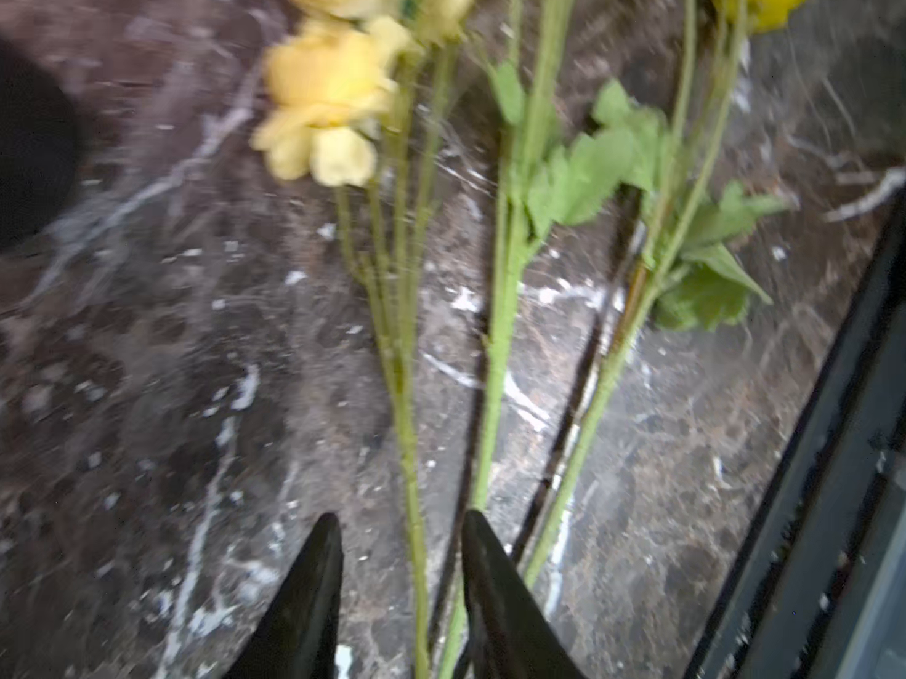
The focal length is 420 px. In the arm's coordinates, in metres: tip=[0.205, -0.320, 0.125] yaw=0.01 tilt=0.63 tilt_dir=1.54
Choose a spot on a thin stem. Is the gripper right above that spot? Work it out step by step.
Thin stem: pixel (409, 426)
Where the gripper would land: (392, 444)
Error right in the image ≈ 0.009 m
Error up in the image ≈ 0.009 m
Image right, in the arm's axes = (cos(yaw), sin(yaw)) = (cos(0.01), sin(0.01)) = (1.000, 0.010)
Image up, in the arm's axes = (-sin(yaw), cos(yaw)) = (-0.010, 1.000)
Move = error right × image right + error up × image up = 0.009 × (1.000, 0.010) + 0.009 × (-0.010, 1.000) = (0.009, 0.009) m
Goal = tip + move = (0.205, -0.320) + (0.009, 0.009) = (0.214, -0.311) m
Distance to move = √(0.009² + 0.009²) = 0.013 m
Lined up (within 0.02 m)? 0.013 < 0.02, so yes
